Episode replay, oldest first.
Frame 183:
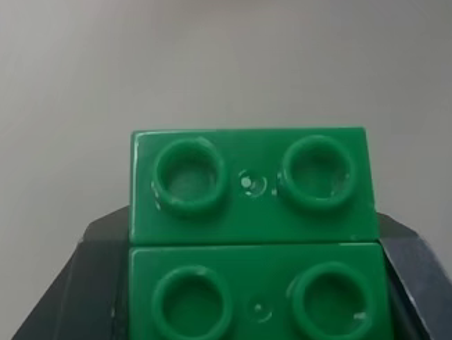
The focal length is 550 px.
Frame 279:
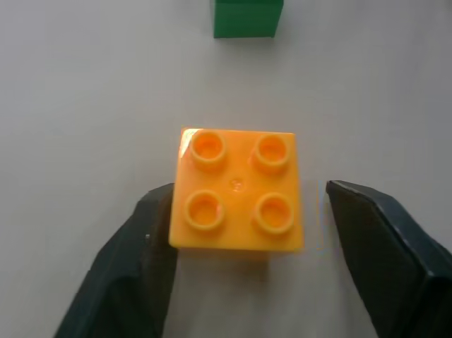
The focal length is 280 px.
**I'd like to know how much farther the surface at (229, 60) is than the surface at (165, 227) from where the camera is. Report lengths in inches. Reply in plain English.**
Looks like 2 inches.

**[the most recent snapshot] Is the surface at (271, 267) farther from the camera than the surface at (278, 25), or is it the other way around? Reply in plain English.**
It's the surface at (278, 25).

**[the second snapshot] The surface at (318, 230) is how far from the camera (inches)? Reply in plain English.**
Estimated at 4 inches.

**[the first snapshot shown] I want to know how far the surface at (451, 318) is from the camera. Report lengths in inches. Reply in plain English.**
Maybe 3 inches.

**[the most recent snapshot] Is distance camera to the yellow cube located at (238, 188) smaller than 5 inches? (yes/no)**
yes

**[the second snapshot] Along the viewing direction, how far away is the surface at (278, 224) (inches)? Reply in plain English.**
I'd estimate 3 inches.

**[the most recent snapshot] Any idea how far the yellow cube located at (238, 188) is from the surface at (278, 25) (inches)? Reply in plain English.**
Around 4 inches, point to point.

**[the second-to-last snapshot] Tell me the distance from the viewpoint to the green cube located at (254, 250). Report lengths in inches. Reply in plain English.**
The depth is 3 inches.

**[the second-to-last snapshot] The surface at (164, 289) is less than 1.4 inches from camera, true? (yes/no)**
no

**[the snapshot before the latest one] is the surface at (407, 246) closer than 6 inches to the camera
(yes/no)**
yes

